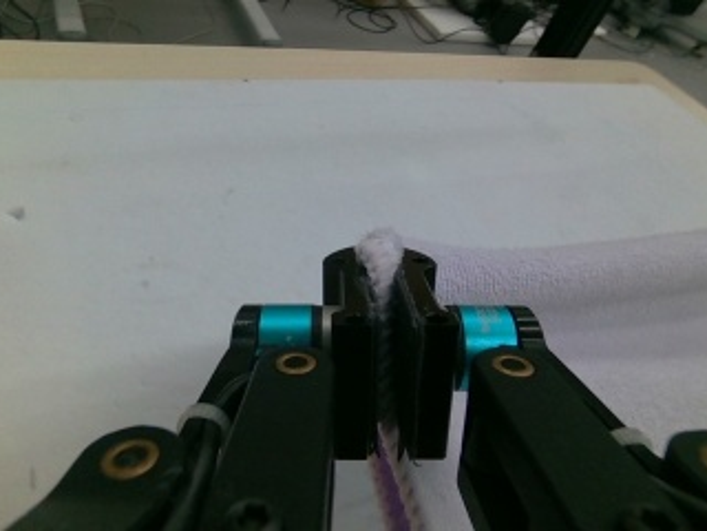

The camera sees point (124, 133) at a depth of 22.1 cm.
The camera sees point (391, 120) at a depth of 29.3 cm.
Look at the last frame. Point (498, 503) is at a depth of 6.9 cm.
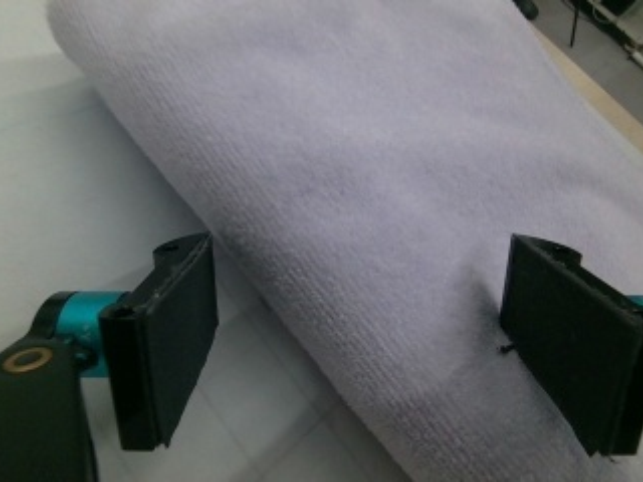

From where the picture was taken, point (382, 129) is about 10.9 cm away.
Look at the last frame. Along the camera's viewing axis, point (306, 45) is 11.2 cm out.
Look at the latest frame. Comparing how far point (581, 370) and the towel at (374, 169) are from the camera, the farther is the towel at (374, 169).
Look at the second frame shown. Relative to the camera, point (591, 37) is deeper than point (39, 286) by 232.2 cm.
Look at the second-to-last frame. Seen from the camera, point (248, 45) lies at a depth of 154.7 cm.
